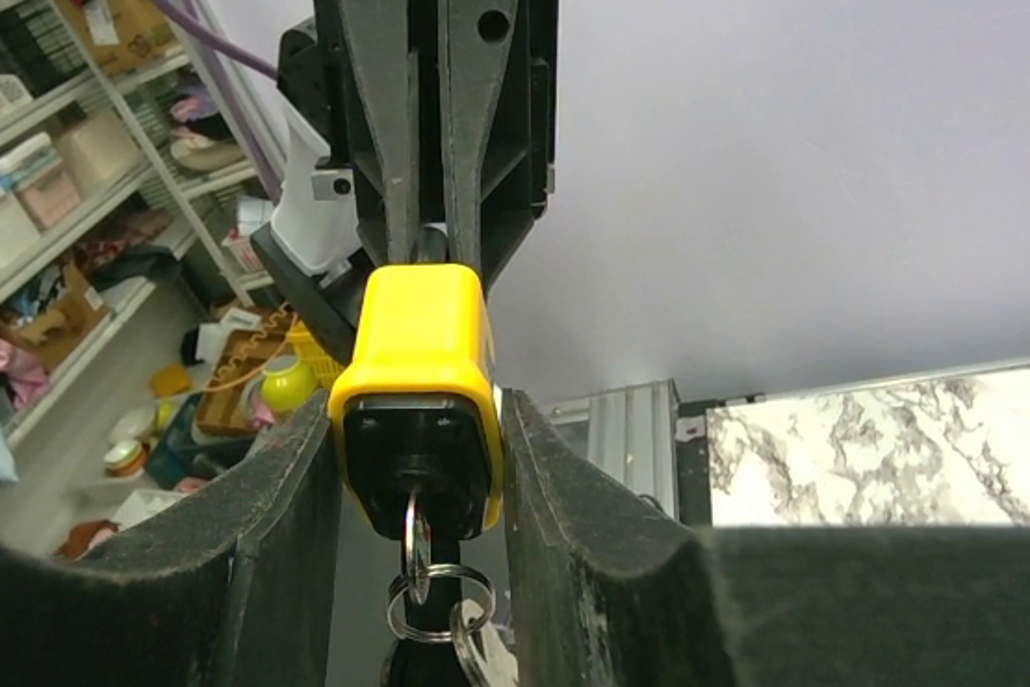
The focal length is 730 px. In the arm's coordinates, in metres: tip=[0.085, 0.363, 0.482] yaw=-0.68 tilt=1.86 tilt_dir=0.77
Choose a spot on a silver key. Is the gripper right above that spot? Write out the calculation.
Silver key: pixel (487, 661)
Where the gripper would land: (428, 404)
Offset right in the image ~ 0.001 m
Offset up in the image ~ -0.041 m
Image right, in the arm's axes = (cos(yaw), sin(yaw)) = (cos(-0.68), sin(-0.68)) = (0.778, -0.629)
Image up, in the arm's axes = (-sin(yaw), cos(yaw)) = (0.629, 0.778)
Move = offset right * image right + offset up * image up = 0.001 * (0.778, -0.629) + (-0.041) * (0.629, 0.778) = (-0.025, -0.033) m
New position = tip + move = (0.085, 0.363) + (-0.025, -0.033) = (0.060, 0.330) m
Distance to move = sqrt((-0.025)**2 + (-0.033)**2) = 0.041 m
Lined up (within 0.02 m)? 0.041 >= 0.02, so no
